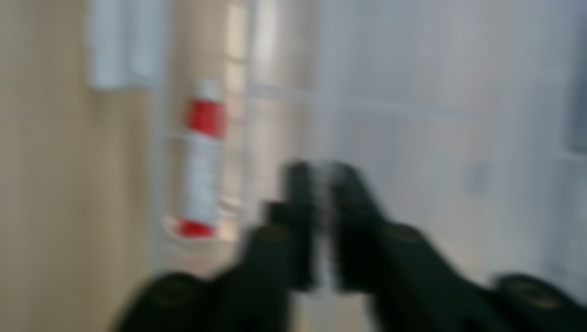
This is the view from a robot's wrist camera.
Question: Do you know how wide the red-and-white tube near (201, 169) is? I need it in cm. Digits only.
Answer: 2.5

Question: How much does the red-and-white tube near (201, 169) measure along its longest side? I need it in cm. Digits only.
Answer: 12.5

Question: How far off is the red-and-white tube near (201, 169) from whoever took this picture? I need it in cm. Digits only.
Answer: 23.5

